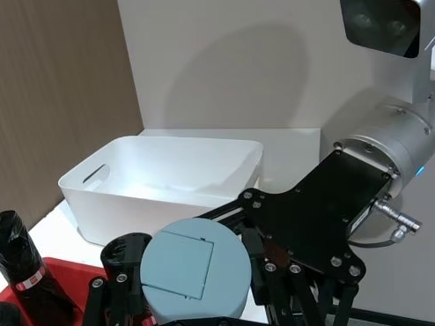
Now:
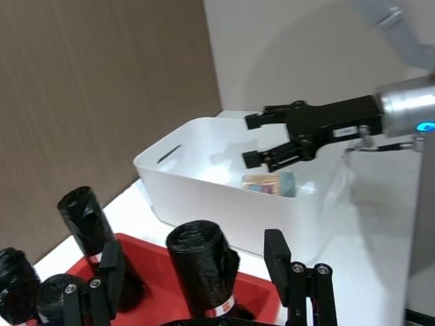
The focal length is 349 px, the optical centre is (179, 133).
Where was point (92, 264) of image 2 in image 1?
[19, 292]
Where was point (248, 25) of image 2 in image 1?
[166, 46]
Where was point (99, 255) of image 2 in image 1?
[26, 282]
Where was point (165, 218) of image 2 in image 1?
[92, 238]
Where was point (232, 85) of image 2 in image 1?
[153, 104]
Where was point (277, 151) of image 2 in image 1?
moved
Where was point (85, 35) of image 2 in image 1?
[2, 54]
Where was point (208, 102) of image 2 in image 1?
[130, 121]
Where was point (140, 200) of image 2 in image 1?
[64, 222]
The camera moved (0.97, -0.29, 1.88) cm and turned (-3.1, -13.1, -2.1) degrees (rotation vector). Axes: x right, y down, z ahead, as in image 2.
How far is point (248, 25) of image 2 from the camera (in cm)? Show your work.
Match in image 1: (166, 46)
Lens distortion: small
With the camera's turn undone = (166, 46) rotated by (3.1, 13.1, 2.1) degrees = (251, 25)
Parallax in x = 251 − 248 = 3 px, too small to triangulate
Estimated depth ≈ 83.8 cm
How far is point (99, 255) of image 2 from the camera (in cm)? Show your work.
Match in image 1: (26, 282)
Lens distortion: small
With the camera's turn undone = (26, 282) rotated by (3.1, 13.1, 2.1) degrees = (111, 247)
Parallax in x = 111 − 99 = 12 px
Pixels from centre = 111 − 179 = -68 px
Depth = (focal length × move right − pixels from centre × move ahead) ÷ parallax = (349 × 0.97 − (-68) × 1.88) ÷ 12 = (338.53 − (-127.84)) ÷ 12 = 466.37 ÷ 12 = 38.9 cm
